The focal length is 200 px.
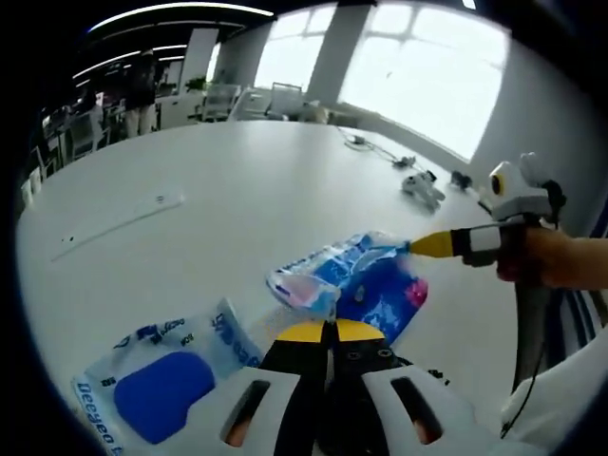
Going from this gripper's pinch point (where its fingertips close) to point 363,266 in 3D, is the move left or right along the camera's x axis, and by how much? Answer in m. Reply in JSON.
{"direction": "right", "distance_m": 0.033}

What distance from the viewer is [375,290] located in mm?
147

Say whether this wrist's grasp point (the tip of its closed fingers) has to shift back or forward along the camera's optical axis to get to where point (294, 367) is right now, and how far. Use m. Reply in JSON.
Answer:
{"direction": "back", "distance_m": 0.059}

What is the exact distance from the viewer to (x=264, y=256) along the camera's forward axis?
0.760 feet

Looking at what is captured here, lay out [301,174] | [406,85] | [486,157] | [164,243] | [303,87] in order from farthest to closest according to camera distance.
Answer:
[303,87] > [406,85] > [486,157] > [301,174] > [164,243]

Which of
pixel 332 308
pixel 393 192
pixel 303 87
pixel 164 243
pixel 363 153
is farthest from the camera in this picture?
pixel 303 87

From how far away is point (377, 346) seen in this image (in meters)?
0.079

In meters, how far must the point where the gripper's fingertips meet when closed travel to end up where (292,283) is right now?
0.027

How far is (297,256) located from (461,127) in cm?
206.5

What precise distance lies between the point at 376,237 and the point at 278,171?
11.83 inches

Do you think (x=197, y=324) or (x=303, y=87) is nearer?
(x=197, y=324)

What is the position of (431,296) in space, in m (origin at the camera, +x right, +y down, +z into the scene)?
(0.155, 0.090, 0.251)

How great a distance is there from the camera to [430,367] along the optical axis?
165 mm

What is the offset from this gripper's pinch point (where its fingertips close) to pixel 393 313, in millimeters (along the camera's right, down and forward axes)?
(57, 12, 18)

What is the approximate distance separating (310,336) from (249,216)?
0.230m

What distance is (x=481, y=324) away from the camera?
226 mm

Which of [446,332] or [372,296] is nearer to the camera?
[372,296]

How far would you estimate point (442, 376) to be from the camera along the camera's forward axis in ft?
0.474

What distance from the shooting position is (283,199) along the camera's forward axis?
337 millimetres

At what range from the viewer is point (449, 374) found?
0.157 m

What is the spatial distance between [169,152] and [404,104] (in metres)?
2.187

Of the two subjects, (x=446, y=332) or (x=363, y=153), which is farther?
(x=363, y=153)

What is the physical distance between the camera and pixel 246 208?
11.50 inches

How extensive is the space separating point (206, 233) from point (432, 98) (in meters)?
2.239

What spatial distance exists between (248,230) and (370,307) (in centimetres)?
19.0

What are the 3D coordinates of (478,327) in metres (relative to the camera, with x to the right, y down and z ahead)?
(0.241, 0.145, 0.220)

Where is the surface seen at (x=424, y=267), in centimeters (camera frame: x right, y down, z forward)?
(16.5, 5.4, 29.9)
